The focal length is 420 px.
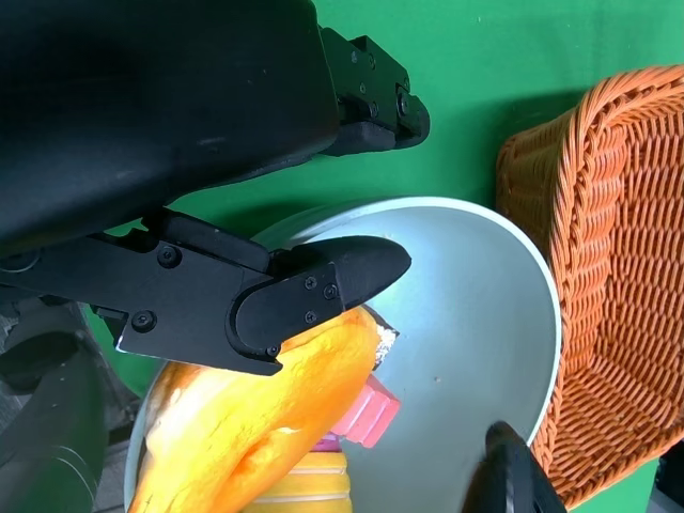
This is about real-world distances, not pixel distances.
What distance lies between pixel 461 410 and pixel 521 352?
52 mm

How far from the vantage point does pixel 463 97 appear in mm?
228

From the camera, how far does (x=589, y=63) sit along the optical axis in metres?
0.258

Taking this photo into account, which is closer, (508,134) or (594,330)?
(508,134)

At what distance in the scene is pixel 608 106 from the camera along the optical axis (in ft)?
0.544

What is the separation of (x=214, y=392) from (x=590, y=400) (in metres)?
0.314

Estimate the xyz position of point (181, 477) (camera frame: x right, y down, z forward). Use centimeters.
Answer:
(-4.4, 5.7, 10.9)

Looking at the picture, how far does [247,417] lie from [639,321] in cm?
31.3

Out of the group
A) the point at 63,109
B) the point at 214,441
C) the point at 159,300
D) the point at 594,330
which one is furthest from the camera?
the point at 594,330

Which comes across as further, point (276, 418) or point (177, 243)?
point (276, 418)

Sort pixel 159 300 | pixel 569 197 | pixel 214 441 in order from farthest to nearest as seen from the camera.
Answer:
pixel 569 197 > pixel 214 441 > pixel 159 300

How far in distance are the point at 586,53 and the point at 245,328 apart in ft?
0.882

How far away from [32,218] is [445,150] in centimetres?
20.6

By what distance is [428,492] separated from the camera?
0.224 meters

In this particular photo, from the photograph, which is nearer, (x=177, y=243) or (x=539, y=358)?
(x=177, y=243)

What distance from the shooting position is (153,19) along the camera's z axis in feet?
0.219

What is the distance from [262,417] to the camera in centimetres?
12.9

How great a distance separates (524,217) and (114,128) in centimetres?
20.3

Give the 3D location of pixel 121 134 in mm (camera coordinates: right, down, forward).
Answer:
(-35, -19, 65)

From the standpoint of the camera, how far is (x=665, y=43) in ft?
0.921

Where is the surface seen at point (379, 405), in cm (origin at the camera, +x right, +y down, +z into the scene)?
(1.4, 6.8, 19.2)

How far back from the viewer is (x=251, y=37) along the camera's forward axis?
0.254 ft

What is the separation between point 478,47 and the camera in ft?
0.729
